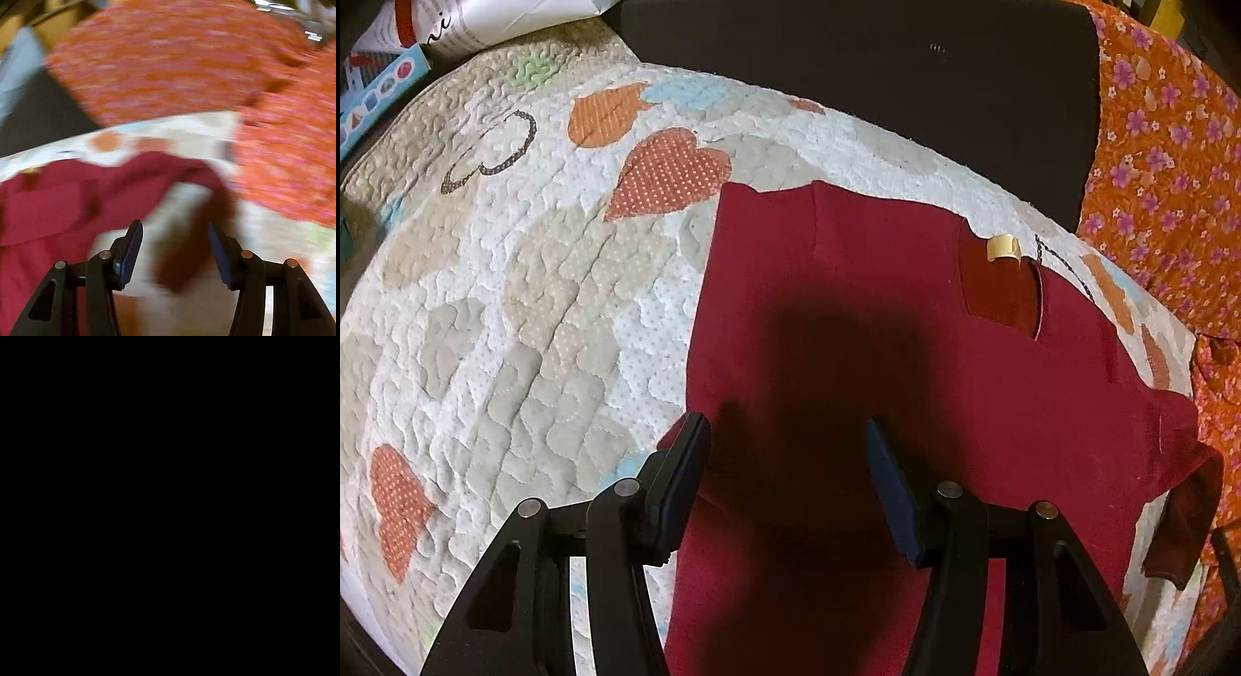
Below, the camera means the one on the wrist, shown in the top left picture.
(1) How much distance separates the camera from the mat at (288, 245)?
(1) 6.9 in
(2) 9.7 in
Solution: 1
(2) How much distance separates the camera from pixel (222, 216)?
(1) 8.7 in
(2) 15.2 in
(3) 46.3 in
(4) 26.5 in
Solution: 1
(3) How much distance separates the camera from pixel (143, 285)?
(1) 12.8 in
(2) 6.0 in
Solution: 2
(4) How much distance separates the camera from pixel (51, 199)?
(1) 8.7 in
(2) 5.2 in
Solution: 1
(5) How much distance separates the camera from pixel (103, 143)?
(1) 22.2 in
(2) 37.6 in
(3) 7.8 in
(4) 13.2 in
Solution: 4
